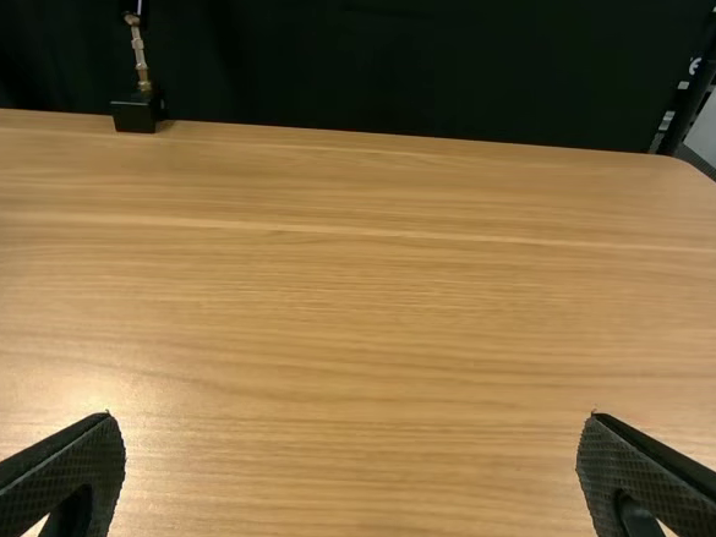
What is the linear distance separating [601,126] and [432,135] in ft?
0.98

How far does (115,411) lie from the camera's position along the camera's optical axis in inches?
10.03

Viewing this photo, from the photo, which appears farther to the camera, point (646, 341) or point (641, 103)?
point (641, 103)

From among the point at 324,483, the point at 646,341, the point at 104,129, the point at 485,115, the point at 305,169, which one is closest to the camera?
the point at 324,483

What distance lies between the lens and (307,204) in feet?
1.47

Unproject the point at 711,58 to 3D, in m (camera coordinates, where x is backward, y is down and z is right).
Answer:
(-0.783, -0.346, 0.581)

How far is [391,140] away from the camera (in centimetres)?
59.1

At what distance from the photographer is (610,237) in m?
0.45

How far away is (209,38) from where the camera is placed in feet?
2.33

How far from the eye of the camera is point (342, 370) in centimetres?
29.2

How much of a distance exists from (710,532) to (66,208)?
467 mm

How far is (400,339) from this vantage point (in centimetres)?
31.9

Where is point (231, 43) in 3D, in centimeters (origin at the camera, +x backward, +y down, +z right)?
(-71.7, -34.4, -19.3)

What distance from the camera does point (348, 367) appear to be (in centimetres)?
29.5

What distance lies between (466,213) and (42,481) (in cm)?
42.8

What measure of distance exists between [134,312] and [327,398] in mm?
146

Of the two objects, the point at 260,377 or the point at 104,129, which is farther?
the point at 104,129

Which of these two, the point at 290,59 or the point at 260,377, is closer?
the point at 260,377

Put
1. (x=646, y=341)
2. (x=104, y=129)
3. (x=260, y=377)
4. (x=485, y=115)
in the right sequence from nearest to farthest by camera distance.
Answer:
(x=260, y=377), (x=646, y=341), (x=104, y=129), (x=485, y=115)

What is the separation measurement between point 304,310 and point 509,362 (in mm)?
142

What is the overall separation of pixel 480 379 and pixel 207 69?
662mm

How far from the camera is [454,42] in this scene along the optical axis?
0.73m

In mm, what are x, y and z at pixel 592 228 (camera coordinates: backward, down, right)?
(-460, -39, 227)
